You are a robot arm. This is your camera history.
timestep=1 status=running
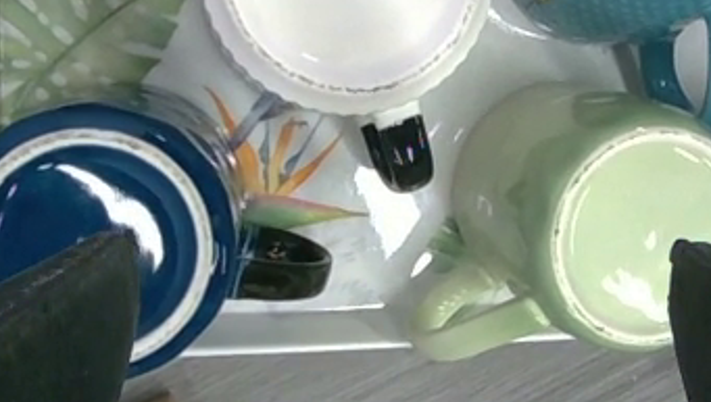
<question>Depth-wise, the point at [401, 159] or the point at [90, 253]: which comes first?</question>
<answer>I'd say the point at [90, 253].</answer>
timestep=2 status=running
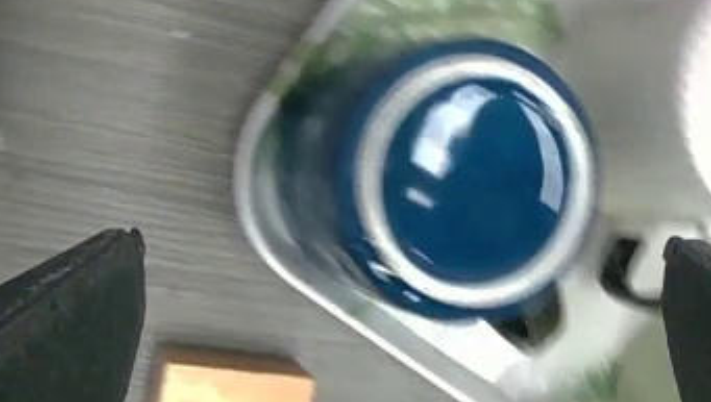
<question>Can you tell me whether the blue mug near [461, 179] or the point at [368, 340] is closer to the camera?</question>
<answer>Pretty sure it's the blue mug near [461, 179].</answer>
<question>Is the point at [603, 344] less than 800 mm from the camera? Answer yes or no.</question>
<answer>yes</answer>
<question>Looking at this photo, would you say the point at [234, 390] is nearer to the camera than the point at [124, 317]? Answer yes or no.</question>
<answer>no</answer>
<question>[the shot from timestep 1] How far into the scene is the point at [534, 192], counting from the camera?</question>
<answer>Roughly 286 mm.</answer>
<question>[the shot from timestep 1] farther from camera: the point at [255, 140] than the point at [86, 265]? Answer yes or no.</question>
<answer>yes</answer>
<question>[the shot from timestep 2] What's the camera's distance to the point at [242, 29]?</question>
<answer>318 mm or so.</answer>
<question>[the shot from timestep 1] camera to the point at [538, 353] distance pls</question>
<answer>About 385 mm.</answer>
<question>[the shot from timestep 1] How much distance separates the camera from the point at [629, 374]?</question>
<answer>It's about 393 mm away.</answer>
